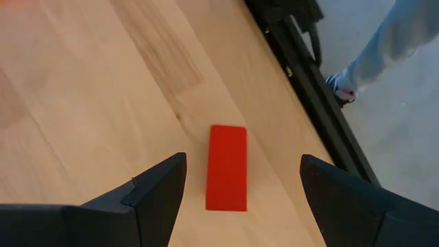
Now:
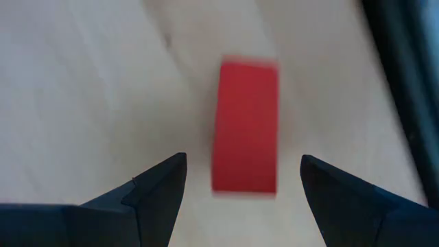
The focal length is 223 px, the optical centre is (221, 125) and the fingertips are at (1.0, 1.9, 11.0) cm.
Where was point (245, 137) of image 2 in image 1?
[225, 173]
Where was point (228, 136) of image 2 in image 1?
[214, 172]
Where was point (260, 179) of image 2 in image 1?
[237, 200]
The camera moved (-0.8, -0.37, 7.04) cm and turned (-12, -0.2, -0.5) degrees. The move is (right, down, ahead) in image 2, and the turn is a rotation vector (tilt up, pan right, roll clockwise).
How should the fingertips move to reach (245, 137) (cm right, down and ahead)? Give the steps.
Match in image 1: (225, 173)
Lens distortion: small
With the camera's turn undone = (225, 173) rotated by (12, 0.2, 0.5) degrees = (225, 126)
Shift in x = 225 - 245 = -20 px
Pixels from centre = 225 - 221 = 4 px
Depth = (focal length × move right - pixels from centre × move ahead) / shift = (223 × (-0.8) - 4 × 7.04) / (-20) = (-178.4 - 28.16) / (-20) = -206.56 / (-20) = 10.3 cm
Right of the camera = (x - centre x) × depth / focal length = (245 - 221) × 10.3 / 223 = 1.1 cm
Down from the camera = (y - centre y) × depth / focal length = (137 - 125) × 10.3 / 223 = 0.6 cm
Offset = (right, down, depth) - fingertips = (1.1, 0.6, 10.3) - (1.0, 1.9, 11.0) = (0.1, -1.3, -0.7) cm
Between the fingers? maybe
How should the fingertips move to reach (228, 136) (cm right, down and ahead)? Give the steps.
Match in image 1: (214, 172)
Lens distortion: small
With the camera's turn undone = (214, 172) rotated by (12, 0.2, 0.5) degrees = (215, 125)
Shift in x = 215 - 228 = -13 px
Pixels from centre = 215 - 221 = -6 px
Depth = (focal length × move right - pixels from centre × move ahead) / shift = (223 × (-0.8) - (-6) × 7.04) / (-13) = (-178.4 - (-42.24)) / (-13) = -136.16 / (-13) = 10.5 cm
Right of the camera = (x - centre x) × depth / focal length = (228 - 221) × 10.5 / 223 = 0.3 cm
Down from the camera = (y - centre y) × depth / focal length = (136 - 125) × 10.5 / 223 = 0.5 cm
Offset = (right, down, depth) - fingertips = (0.3, 0.5, 10.5) - (1.0, 1.9, 11.0) = (-0.7, -1.4, -0.5) cm
Between the fingers? maybe
